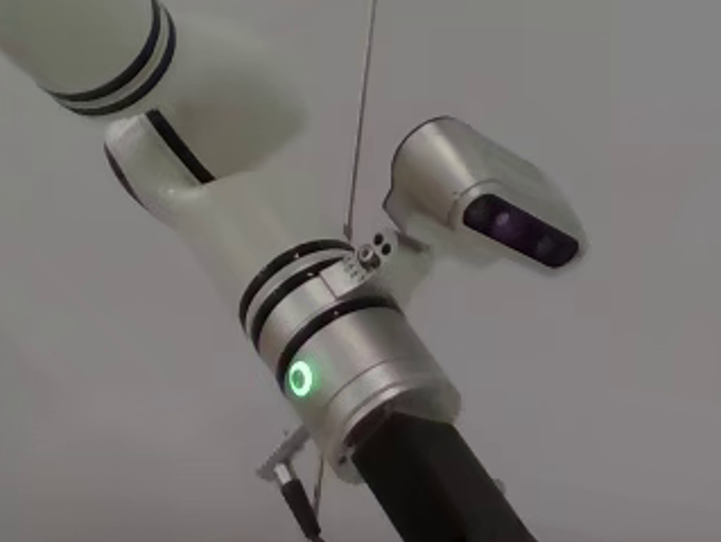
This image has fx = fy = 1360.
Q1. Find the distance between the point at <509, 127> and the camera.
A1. 763 millimeters.

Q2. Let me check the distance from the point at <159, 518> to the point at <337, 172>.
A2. 215 millimeters.

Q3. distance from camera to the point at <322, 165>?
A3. 757 millimeters.

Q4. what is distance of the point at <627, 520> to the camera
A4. 798 millimeters.

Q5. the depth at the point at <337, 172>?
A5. 758 millimeters.

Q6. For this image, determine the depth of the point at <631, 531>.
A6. 799 millimeters.

